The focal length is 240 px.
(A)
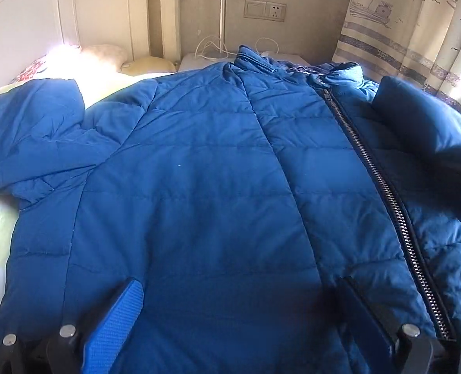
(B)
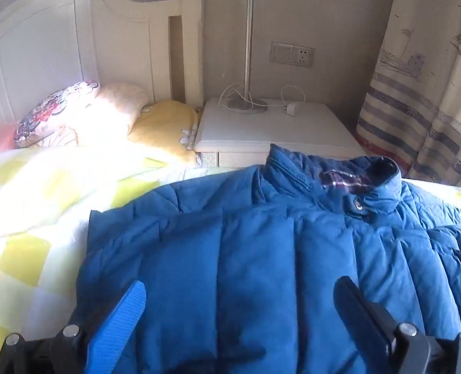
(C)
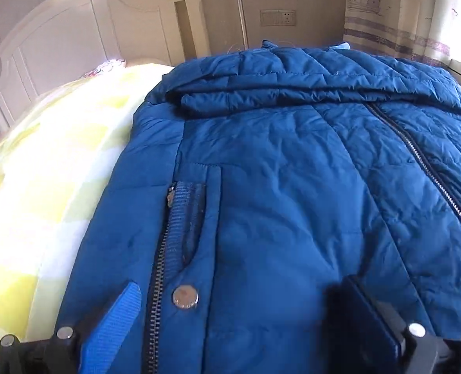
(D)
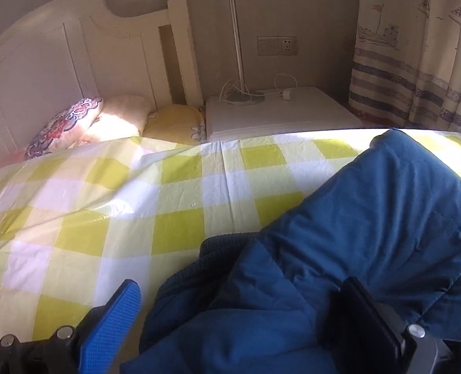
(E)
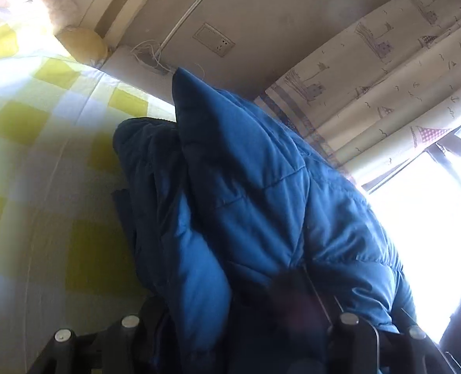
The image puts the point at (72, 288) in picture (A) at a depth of 0.098 m.
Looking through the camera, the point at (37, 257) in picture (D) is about 0.180 m away.
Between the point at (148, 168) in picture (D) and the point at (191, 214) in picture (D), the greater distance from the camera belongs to the point at (148, 168) in picture (D).
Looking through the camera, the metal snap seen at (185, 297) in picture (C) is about 0.106 m away.
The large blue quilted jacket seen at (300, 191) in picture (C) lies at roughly 0.142 m from the camera.
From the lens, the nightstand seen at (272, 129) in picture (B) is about 0.733 m away.
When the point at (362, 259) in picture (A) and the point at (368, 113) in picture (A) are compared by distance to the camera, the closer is the point at (362, 259) in picture (A).
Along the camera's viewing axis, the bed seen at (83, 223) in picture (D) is 0.234 m out.
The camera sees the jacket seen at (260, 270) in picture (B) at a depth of 0.148 m.
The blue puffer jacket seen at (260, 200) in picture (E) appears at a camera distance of 0.105 m.
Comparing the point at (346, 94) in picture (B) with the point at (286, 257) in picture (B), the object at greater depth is the point at (346, 94) in picture (B).
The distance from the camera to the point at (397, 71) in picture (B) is 0.572 m.
